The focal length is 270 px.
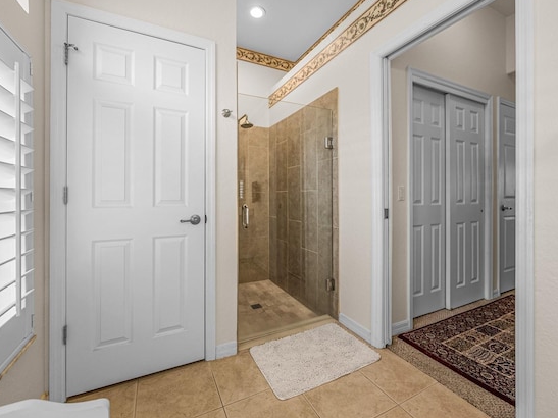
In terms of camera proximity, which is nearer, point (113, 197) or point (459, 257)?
point (113, 197)

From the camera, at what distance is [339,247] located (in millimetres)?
2355

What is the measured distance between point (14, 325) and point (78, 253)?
0.44 metres

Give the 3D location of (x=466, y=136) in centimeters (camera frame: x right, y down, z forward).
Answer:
(179, -70, 256)

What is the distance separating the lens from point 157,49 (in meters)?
1.59

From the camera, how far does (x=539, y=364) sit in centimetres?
114

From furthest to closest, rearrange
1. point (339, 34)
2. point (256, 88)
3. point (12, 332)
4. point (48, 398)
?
point (256, 88) > point (339, 34) > point (48, 398) > point (12, 332)

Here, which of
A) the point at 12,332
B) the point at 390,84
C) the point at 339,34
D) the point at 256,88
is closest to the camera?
the point at 12,332

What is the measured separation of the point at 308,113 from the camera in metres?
2.50

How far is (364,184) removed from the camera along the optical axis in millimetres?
2040

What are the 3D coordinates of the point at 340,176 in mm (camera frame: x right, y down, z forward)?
(525, -281, 2321)

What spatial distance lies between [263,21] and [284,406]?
311cm

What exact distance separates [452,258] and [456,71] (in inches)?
66.8

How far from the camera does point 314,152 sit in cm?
247

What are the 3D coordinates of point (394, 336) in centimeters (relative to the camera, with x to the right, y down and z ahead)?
(88, 97, 211)

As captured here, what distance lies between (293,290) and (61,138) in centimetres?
218

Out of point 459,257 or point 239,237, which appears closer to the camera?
point 239,237

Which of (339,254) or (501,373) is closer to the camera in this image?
(501,373)

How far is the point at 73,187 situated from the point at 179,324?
3.25 ft

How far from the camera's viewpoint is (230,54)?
5.90 ft

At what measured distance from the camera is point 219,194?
5.93ft

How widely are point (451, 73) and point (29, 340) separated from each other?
337 centimetres

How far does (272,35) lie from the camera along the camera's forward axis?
287cm
